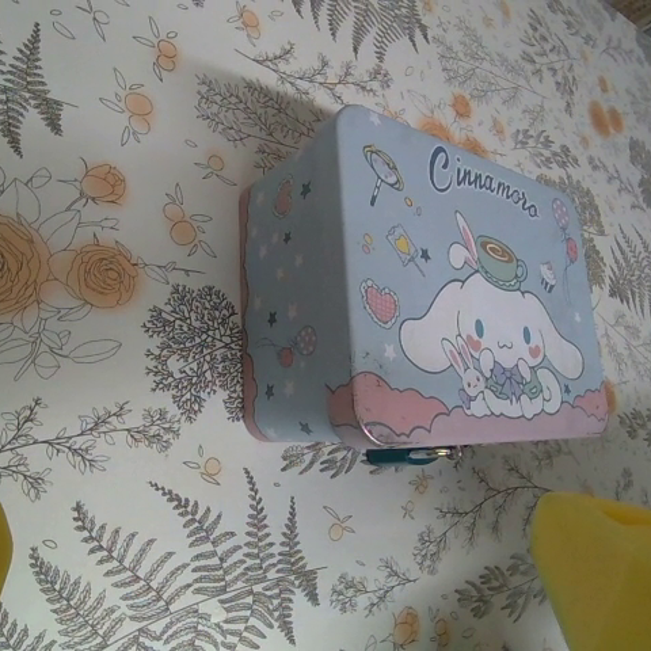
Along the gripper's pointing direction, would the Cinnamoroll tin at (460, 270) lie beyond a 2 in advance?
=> Yes
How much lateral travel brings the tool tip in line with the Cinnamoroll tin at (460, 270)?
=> 8.0 cm right
